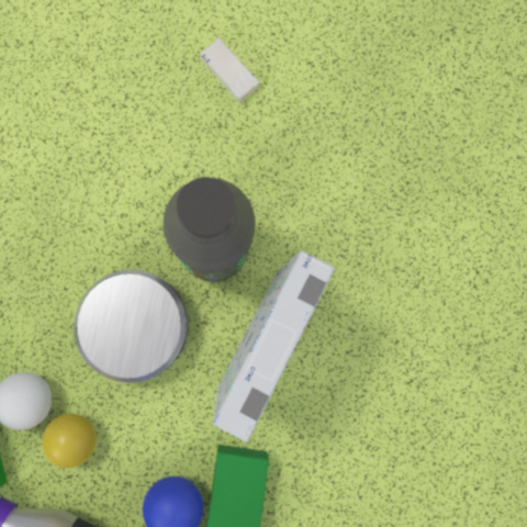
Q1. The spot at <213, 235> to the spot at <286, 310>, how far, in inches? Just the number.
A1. 2

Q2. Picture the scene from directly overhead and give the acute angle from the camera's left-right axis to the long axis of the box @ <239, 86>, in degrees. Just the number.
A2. 49

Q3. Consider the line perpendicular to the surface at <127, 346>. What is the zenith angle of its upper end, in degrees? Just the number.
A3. 0

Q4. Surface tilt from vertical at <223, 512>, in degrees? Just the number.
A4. 90

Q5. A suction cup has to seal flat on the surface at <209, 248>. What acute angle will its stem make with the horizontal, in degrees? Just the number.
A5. 23

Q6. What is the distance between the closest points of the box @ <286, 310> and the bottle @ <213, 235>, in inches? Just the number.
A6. 1

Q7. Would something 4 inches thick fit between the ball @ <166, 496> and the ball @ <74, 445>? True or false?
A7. false

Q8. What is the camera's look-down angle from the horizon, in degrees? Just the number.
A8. 84

